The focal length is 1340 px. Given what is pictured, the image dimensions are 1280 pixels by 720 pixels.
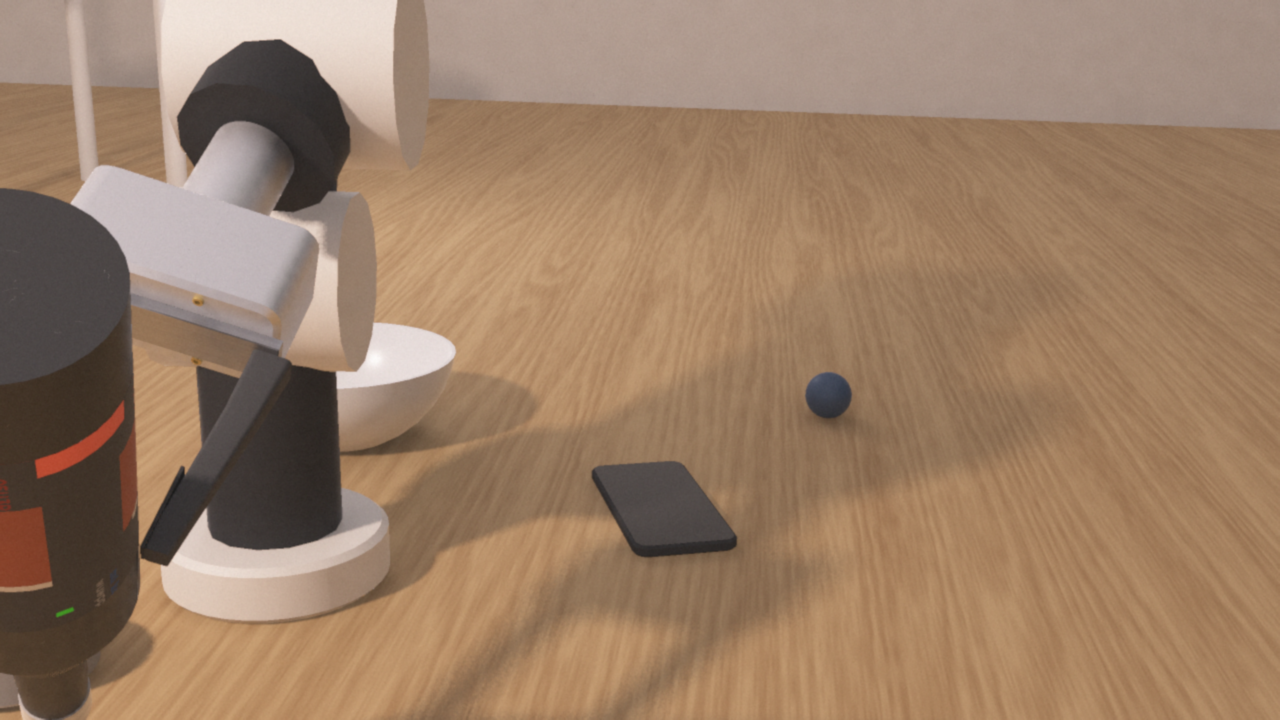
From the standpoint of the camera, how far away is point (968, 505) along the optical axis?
97.3 centimetres

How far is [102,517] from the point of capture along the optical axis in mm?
454

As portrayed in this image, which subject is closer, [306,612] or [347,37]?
[347,37]

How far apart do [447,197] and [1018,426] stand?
120.1 cm

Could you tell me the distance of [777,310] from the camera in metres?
1.494

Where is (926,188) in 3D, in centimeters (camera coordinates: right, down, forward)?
(49.8, -29.8, 232.1)

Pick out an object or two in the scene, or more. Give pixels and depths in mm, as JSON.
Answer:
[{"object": "ball", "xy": [828, 395], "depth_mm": 1126}]

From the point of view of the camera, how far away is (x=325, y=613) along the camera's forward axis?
79.1 centimetres

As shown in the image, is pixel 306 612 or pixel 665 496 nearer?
pixel 306 612

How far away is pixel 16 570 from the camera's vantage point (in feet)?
1.469

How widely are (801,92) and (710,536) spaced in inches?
104.68

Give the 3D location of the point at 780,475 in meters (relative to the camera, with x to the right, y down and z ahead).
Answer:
(0.107, 0.088, 1.020)

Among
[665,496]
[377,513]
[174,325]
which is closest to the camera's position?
[174,325]

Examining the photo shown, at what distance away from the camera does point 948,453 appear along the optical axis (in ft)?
3.526

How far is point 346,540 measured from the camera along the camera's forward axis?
80.6 cm

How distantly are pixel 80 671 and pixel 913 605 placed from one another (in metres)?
0.477

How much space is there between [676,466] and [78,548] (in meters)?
0.596

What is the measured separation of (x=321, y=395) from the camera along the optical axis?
0.787 meters
